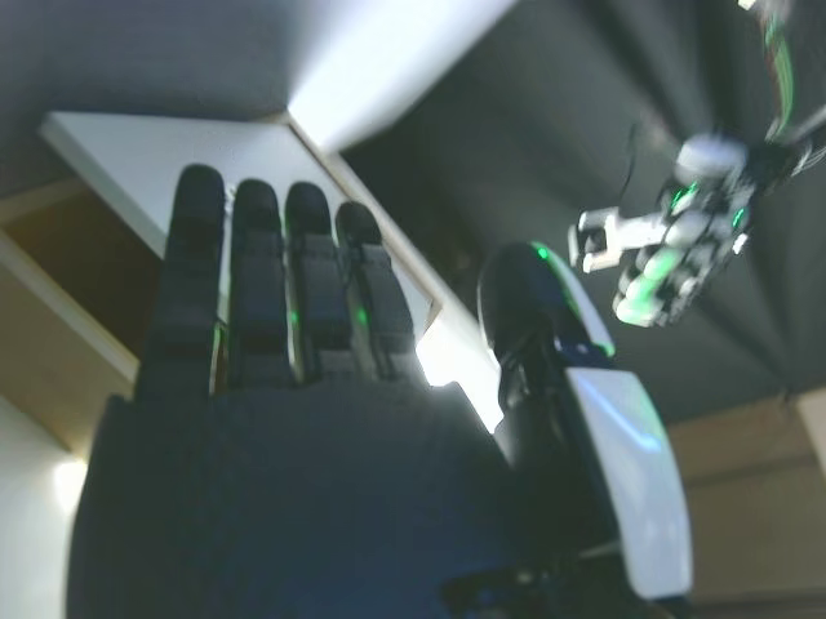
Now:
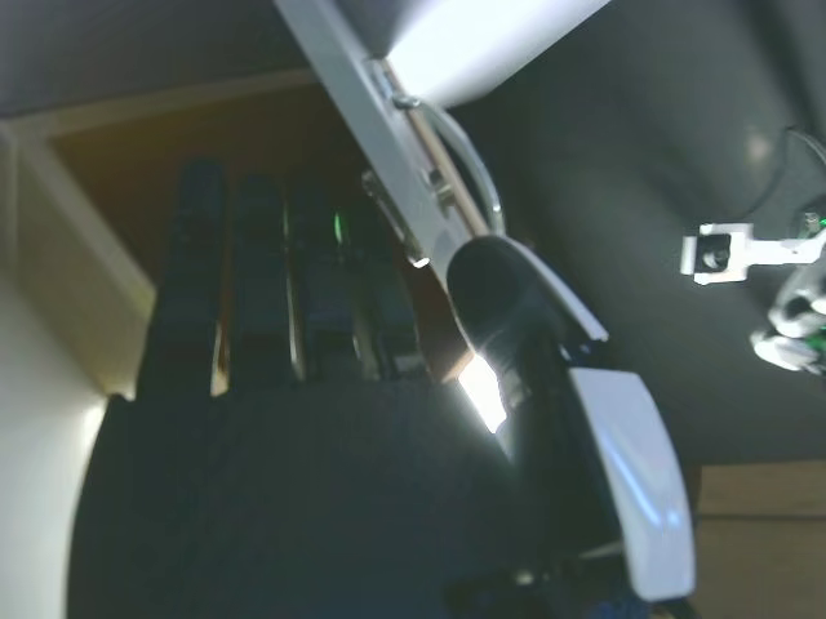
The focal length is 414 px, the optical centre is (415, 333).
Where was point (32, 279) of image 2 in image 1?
out of view
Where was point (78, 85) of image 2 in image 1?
[24, 176]
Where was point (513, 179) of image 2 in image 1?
[431, 198]
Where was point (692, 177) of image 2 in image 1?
[585, 174]
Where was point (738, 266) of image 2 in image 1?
[615, 245]
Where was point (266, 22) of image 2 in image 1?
[178, 102]
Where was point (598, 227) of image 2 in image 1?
[514, 230]
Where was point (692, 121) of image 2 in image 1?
[576, 127]
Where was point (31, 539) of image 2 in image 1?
[19, 594]
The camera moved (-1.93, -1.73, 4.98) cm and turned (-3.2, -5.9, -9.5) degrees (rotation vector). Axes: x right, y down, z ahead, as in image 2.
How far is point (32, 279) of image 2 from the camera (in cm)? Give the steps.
Match in image 1: out of view, so can't triangulate
Depth by eye ≈ 28.0 cm
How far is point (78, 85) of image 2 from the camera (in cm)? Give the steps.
Match in image 1: (24, 176)
Lens distortion: too large to triangulate
Depth by eye ≈ 18.7 cm
